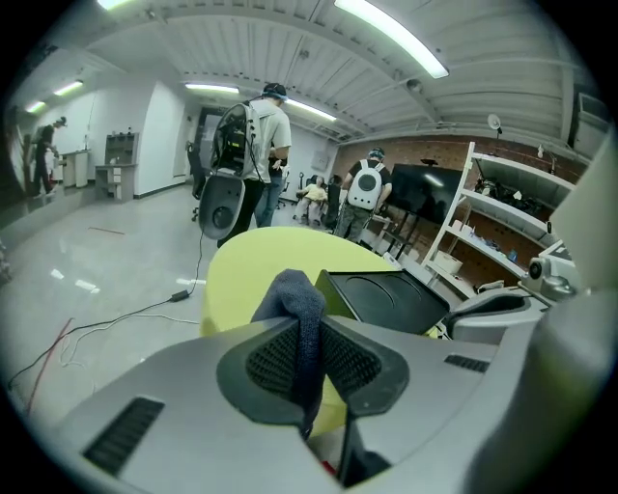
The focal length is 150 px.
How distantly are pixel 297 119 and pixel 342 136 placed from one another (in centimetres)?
166.5

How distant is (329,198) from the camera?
2.385m

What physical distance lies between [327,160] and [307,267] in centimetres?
585.4

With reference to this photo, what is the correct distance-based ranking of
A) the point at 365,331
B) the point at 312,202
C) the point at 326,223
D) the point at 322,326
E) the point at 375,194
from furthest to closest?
the point at 312,202 > the point at 326,223 > the point at 375,194 > the point at 322,326 > the point at 365,331

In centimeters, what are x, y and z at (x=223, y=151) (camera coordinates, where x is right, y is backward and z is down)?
(-53.3, -78.1, -59.8)

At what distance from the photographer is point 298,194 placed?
3619 mm

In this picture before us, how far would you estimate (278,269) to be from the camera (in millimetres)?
352

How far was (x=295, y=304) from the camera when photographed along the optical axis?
9.9 cm

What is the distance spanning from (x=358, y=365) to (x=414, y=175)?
103.41 inches

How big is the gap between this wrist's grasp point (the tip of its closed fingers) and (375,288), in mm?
175

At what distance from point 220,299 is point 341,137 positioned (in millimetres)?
6065

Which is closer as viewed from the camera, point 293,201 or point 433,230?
point 433,230

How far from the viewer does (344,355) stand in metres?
0.076

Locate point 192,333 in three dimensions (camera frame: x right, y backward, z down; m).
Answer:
(-0.772, -0.755, 0.610)

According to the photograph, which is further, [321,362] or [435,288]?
[435,288]

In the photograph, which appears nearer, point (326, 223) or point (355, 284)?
point (355, 284)

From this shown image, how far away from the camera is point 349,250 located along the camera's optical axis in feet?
1.910

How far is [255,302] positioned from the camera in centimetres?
24.4

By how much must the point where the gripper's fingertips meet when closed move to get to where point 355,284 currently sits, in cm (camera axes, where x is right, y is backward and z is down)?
(7.6, -12.6, 1.5)

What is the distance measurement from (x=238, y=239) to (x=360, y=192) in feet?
5.588

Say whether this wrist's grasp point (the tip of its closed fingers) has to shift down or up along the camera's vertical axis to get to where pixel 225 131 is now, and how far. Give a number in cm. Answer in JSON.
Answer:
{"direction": "up", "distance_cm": 75.8}

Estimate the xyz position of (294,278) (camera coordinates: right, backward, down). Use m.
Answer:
(-0.009, -0.109, 0.026)

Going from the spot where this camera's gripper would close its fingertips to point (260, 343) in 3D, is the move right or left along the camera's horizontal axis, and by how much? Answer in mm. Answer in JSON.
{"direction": "left", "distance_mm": 34}

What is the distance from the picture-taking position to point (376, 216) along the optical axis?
96.31 inches

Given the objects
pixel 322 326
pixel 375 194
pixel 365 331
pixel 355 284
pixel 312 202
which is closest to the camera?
pixel 365 331

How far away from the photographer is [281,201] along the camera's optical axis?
481.8 centimetres

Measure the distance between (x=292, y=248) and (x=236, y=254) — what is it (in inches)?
7.08
